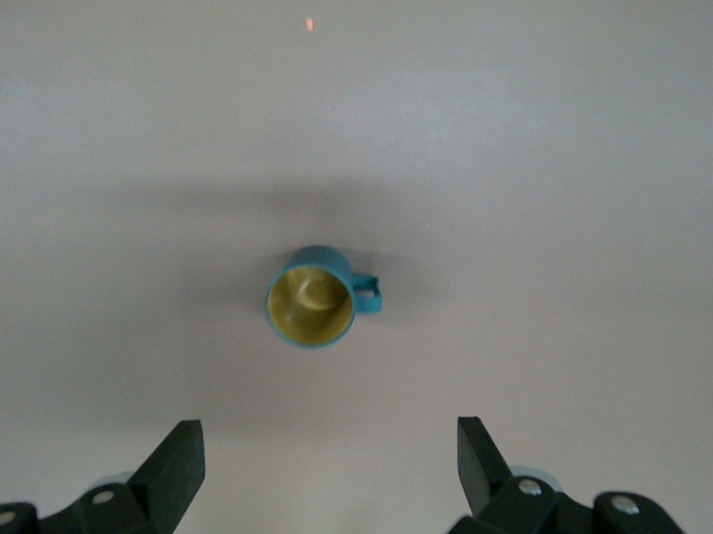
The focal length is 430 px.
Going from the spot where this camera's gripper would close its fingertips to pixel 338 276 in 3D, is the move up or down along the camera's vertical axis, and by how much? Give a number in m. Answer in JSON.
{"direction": "up", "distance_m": 0.053}

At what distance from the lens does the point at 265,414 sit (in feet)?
1.733

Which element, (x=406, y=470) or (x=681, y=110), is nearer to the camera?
(x=681, y=110)

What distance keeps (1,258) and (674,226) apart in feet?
2.448

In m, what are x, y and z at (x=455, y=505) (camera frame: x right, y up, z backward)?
(0.124, -0.308, -0.556)

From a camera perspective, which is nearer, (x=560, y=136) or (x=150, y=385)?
(x=560, y=136)

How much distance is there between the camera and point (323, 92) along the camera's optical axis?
17.05 inches

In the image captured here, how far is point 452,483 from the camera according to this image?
0.548m

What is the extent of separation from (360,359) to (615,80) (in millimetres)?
397

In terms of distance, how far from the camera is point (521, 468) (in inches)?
21.21

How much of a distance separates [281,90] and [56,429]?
0.503 m

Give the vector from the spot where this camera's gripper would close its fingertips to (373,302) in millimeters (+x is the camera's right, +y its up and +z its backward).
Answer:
(25, 26, -273)

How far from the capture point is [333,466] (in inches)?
21.45

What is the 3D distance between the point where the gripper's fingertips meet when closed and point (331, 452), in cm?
41.4

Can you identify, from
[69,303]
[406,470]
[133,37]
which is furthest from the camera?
[406,470]

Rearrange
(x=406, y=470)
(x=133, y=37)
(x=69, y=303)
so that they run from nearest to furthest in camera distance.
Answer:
1. (x=133, y=37)
2. (x=69, y=303)
3. (x=406, y=470)

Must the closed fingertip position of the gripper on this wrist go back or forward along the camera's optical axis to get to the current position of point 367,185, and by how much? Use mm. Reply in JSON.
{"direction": "forward", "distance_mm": 292}

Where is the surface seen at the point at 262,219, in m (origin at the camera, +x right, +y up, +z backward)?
(-0.105, 0.053, -0.468)

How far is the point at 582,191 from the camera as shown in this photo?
0.452 metres

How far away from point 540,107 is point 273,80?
10.65 inches

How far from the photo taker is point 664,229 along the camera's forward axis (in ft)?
1.508

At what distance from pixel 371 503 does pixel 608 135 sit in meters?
0.518

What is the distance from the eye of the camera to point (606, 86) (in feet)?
1.395

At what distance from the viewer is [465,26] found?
0.414 meters

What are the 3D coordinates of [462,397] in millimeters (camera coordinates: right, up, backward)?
(124, -155, -516)

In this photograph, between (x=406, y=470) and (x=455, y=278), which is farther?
(x=406, y=470)

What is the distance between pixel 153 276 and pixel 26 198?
158mm
